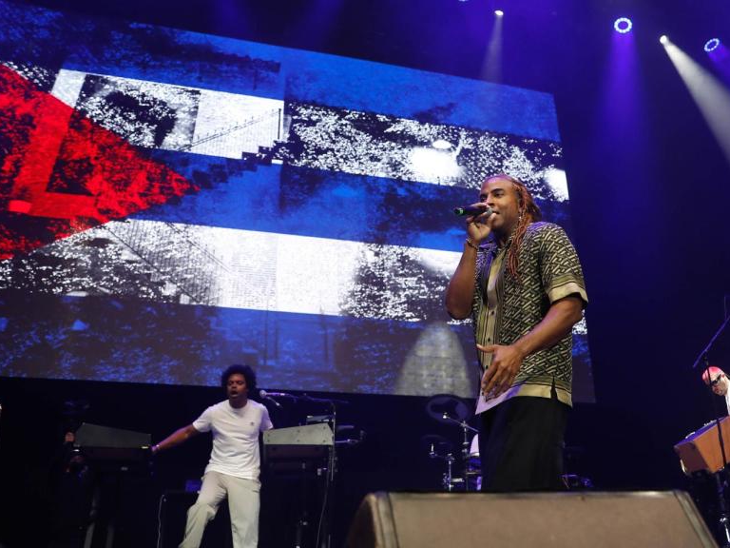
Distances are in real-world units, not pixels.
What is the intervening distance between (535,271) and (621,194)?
6.68 m

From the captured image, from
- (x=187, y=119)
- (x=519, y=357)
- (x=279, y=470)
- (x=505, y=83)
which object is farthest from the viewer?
(x=505, y=83)

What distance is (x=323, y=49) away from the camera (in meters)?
7.65

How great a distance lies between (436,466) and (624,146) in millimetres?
4749

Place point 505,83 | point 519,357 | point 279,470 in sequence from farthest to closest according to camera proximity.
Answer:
1. point 505,83
2. point 279,470
3. point 519,357

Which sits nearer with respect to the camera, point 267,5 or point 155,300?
point 155,300

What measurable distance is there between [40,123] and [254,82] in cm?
210

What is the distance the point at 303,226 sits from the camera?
6240 mm

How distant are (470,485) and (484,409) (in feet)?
12.5

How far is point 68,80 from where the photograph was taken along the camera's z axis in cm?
630

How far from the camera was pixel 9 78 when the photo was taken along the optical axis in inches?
241

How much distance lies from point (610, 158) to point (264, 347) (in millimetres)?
5259

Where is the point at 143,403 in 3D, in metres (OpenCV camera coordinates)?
(-2.22, 1.30, 6.37)

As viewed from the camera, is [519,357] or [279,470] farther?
[279,470]

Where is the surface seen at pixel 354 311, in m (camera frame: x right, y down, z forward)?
(-0.10, 0.36, 6.06)

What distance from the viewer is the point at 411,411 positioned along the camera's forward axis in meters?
6.88

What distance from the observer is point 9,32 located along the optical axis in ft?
20.6

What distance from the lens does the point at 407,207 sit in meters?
6.57

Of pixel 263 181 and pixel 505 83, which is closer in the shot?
pixel 263 181

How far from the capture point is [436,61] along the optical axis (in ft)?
26.8

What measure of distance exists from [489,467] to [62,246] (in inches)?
195

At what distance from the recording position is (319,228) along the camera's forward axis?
247 inches

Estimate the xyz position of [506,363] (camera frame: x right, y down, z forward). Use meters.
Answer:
(0.38, 0.24, 1.71)
